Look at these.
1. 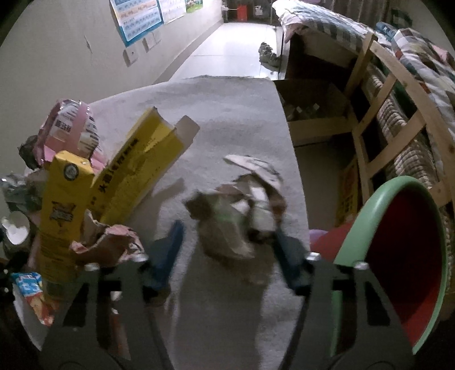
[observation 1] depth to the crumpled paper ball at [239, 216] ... 9.8 cm
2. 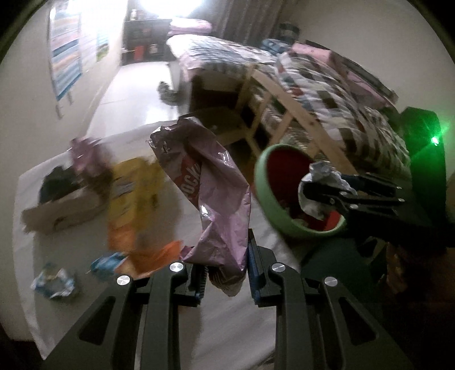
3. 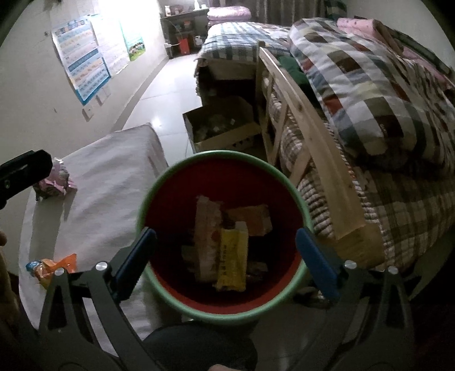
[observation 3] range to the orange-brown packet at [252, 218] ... 32.0 cm
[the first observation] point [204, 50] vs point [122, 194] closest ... Point [122, 194]
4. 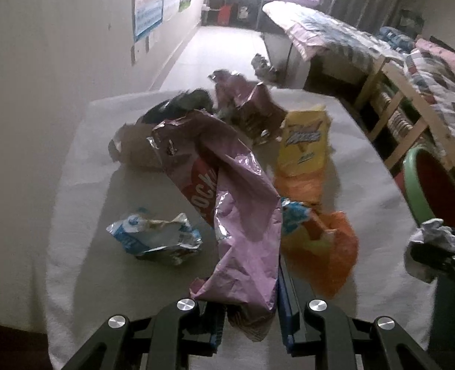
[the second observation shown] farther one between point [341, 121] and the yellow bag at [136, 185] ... Point [341, 121]
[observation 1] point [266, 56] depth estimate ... 99.4 cm
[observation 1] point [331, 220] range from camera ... 55.1 cm
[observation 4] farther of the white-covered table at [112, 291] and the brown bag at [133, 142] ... The brown bag
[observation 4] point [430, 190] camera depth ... 39.5 cm
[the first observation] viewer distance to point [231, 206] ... 10.1 cm
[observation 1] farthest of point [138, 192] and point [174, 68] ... Point [174, 68]
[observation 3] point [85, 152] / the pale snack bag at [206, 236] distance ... 40.9 cm
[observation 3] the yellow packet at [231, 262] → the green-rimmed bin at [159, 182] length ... 18.2 cm
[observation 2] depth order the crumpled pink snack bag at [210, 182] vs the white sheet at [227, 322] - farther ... The white sheet
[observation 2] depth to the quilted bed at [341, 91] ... 57.2 cm
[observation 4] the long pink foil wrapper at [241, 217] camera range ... 10.7 cm
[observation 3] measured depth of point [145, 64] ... 142.6 cm
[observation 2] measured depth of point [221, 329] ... 19.3 cm
